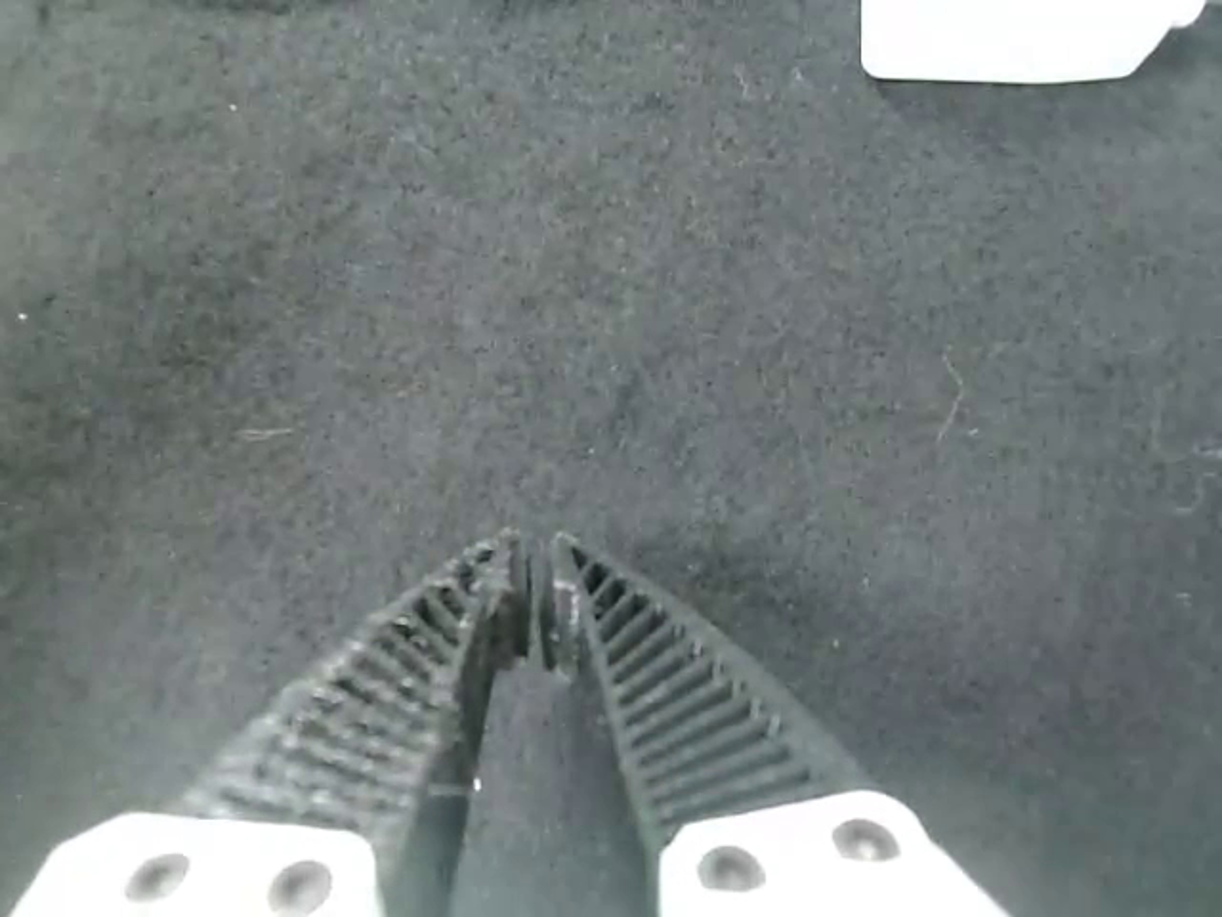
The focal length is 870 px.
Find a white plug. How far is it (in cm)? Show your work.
Position in the image: (1011, 39)
Endpoints: (862, 42), (1159, 42)
Size in the image = 1159 - 862 = 297 px
Physical size: about 4.9 cm
Depth = focal length * physical size / size in the image = 870 * 4.9 / 297 = 14.4 cm
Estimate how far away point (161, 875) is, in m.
0.072
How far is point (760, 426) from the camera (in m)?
0.143
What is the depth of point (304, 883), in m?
0.072
